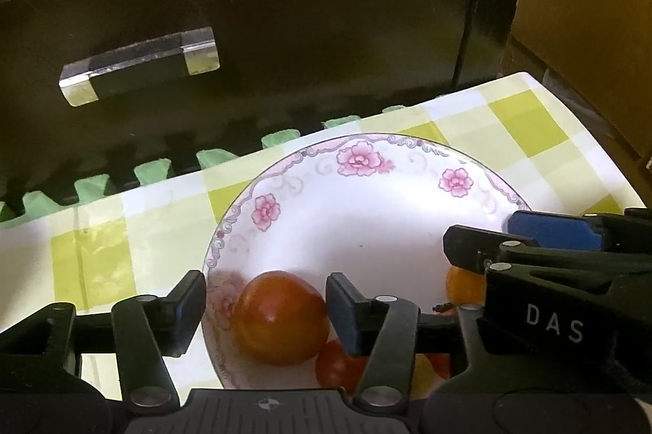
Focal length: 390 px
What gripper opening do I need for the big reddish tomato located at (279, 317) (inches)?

About 1.7 in, judging by the image.

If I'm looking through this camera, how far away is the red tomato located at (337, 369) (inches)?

Its depth is about 6.0 in.

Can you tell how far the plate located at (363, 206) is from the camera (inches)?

About 8.7 in.

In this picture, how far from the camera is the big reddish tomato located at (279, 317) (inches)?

Maybe 6.1 in.

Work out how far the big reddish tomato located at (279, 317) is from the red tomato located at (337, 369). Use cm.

They're about 3.5 cm apart.

